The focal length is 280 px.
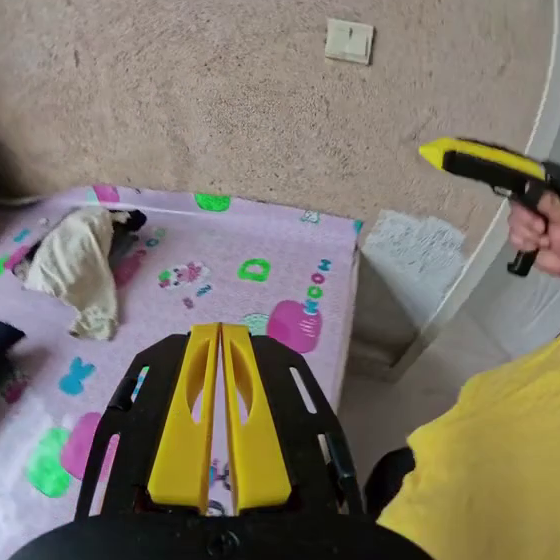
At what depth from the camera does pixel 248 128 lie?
692 millimetres

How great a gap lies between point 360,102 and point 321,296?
476 millimetres

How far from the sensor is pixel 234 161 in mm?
760

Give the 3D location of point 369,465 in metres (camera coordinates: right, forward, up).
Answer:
(0.350, 0.856, -0.643)

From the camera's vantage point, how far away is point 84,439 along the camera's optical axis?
37.5 centimetres

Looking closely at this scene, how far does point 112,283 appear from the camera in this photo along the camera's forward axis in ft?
2.056

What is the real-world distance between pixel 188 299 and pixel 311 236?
40.1 centimetres

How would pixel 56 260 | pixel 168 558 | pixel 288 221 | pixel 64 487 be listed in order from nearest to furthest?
pixel 168 558
pixel 64 487
pixel 56 260
pixel 288 221

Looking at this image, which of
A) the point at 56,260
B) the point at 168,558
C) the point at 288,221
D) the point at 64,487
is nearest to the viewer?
the point at 168,558

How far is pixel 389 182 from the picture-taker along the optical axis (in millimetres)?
688

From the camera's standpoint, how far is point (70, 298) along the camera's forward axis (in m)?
0.557

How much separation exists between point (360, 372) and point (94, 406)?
99.3cm

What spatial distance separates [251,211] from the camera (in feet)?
2.778

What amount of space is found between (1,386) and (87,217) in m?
0.501

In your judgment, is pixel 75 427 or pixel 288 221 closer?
pixel 75 427

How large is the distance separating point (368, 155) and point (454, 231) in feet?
0.982

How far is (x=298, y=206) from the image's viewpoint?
2.635 feet

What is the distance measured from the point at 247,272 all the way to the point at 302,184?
11.13 inches

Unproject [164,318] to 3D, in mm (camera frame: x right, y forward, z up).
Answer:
(-263, 604, -84)

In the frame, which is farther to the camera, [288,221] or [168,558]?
[288,221]

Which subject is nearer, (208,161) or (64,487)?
(64,487)

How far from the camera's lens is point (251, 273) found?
28.53 inches

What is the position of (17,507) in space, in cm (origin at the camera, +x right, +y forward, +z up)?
(-47.5, 24.9, -40.4)
